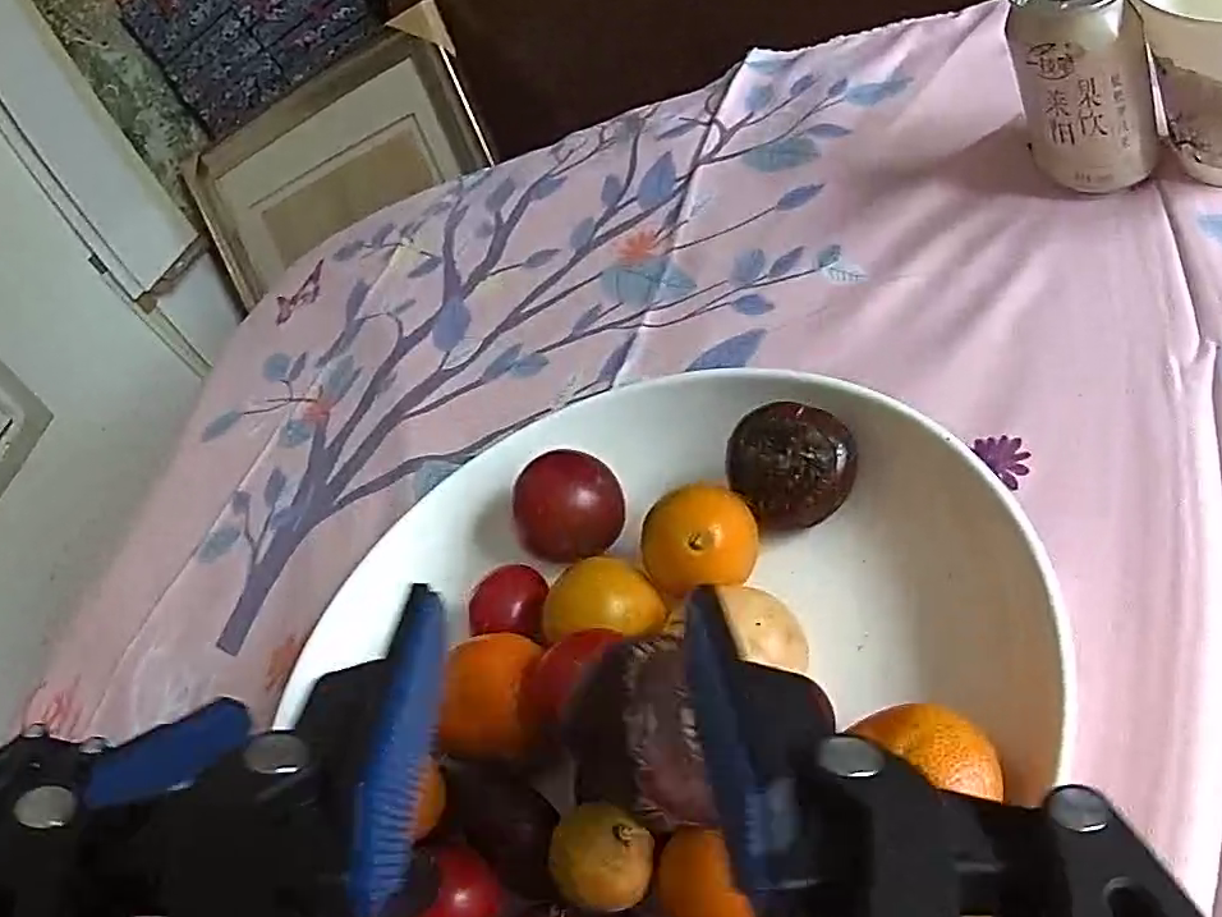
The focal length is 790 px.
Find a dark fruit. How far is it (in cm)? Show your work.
Position in the image: (791, 457)
Endpoints: (726, 465), (857, 465)
Apparent span = 857 − 726 = 131 px
Physical span ≈ 4.1 cm
Depth = focal length × physical span / apparent span = 790 × 4.1 / 131 = 24.7 cm
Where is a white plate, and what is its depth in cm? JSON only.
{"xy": [927, 590], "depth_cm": 20.5}
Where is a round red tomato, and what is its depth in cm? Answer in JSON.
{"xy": [465, 908], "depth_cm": 17.4}
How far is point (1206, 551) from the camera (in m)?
0.168
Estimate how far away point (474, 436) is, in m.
0.388
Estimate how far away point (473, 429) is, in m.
0.394
